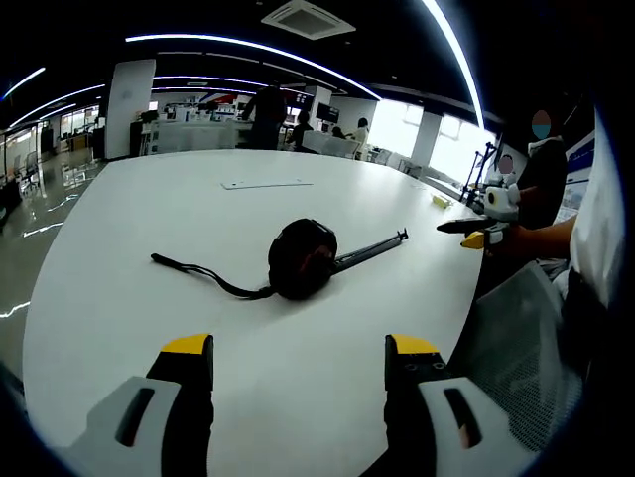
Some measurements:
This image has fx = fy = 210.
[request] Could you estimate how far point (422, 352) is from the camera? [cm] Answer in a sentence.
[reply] From the lens, point (422, 352) is about 8 centimeters away.
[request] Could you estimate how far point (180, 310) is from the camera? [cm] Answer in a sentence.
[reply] Measured from the camera, point (180, 310) is 19 centimeters away.
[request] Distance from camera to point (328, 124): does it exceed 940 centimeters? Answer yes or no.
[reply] No.
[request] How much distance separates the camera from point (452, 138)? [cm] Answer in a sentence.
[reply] From the lens, point (452, 138) is about 404 centimeters away.
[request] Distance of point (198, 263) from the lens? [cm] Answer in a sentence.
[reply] In this image, the depth of point (198, 263) is roughly 25 centimeters.
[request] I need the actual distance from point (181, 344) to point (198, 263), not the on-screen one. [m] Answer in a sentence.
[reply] A straight line from point (181, 344) to point (198, 263) would be 0.19 meters long.
